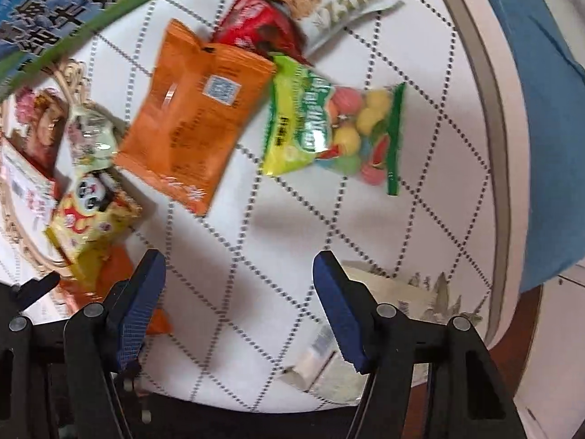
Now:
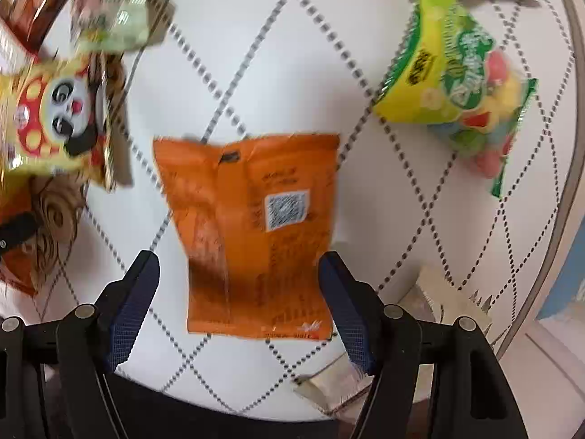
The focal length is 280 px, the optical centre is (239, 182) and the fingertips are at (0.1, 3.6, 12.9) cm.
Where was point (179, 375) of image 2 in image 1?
[200, 382]
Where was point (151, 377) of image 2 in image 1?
[180, 389]
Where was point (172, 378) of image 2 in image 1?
[196, 385]
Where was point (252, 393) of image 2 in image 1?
[256, 388]
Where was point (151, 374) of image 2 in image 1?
[179, 386]
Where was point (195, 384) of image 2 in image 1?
[210, 386]
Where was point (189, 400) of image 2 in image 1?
[214, 403]
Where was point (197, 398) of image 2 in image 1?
[219, 400]
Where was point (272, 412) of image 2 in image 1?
[278, 404]
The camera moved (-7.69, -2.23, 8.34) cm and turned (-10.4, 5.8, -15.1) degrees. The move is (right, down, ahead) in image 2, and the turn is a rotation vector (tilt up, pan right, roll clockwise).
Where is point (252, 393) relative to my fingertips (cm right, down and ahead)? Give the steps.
Match in image 1: (256, 388)
Lens distortion: too large to triangulate
Depth ≈ 12.9 cm
Right of the camera ≈ 0.8 cm
Down from the camera ≈ 12.3 cm
Offset = (right, down, depth) − fingertips = (0.8, 12.3, 12.9) − (0.1, 3.6, 12.9) = (0.7, 8.7, 0.0) cm
Between the fingers? no
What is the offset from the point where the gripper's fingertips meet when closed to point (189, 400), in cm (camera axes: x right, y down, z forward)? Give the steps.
Match in image 1: (214, 403)
Lens distortion: too large to triangulate
Depth ≈ 13.8 cm
Right of the camera ≈ -3.2 cm
Down from the camera ≈ 14.1 cm
Offset = (right, down, depth) − fingertips = (-3.2, 14.1, 13.8) − (0.1, 3.6, 12.9) = (-3.3, 10.5, 0.9) cm
Between the fingers? no
